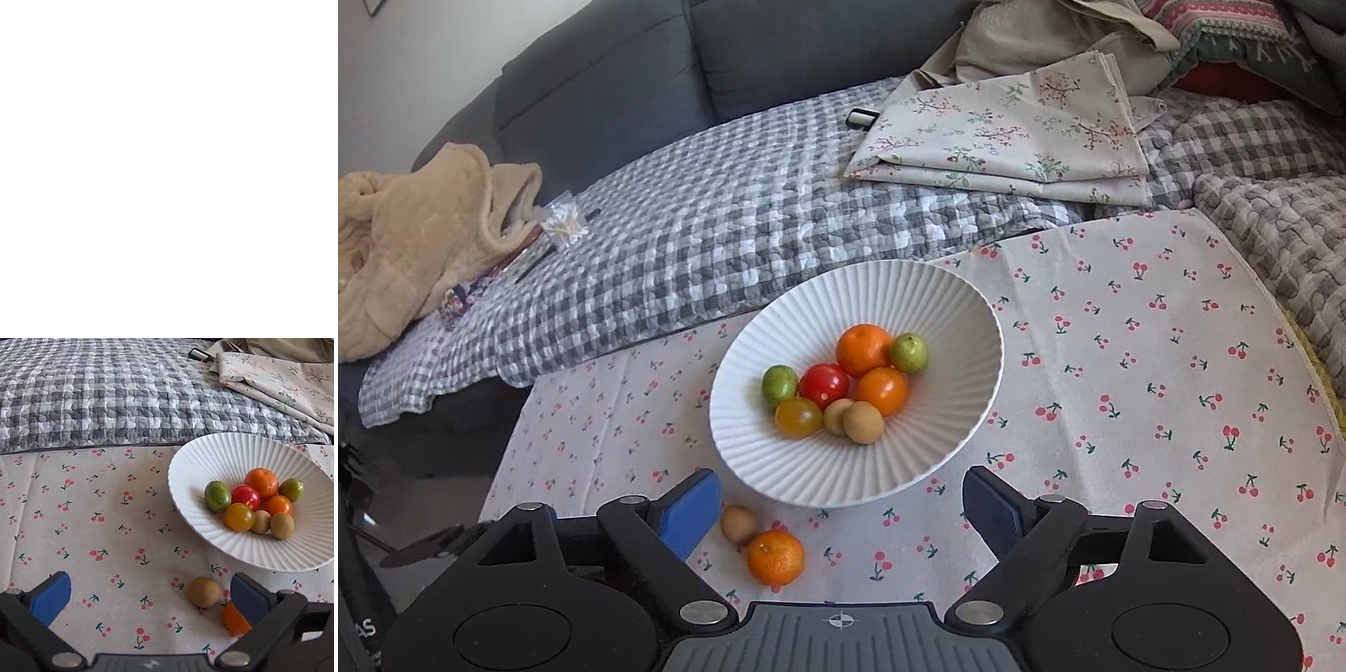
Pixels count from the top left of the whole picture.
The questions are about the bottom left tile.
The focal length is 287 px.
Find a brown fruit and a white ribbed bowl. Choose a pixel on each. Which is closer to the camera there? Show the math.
Brown fruit: pixel (204, 591), depth ≈ 23.1 cm
White ribbed bowl: pixel (231, 454), depth ≈ 35.9 cm
Comparison: 23.1 < 35.9
Closer to the camera: brown fruit
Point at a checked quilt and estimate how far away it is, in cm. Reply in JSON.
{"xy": [78, 404], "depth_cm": 38.4}
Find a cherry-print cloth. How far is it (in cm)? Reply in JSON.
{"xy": [78, 527], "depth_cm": 29.7}
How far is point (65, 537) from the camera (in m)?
0.287
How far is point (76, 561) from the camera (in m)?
0.269
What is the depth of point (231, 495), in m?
0.299
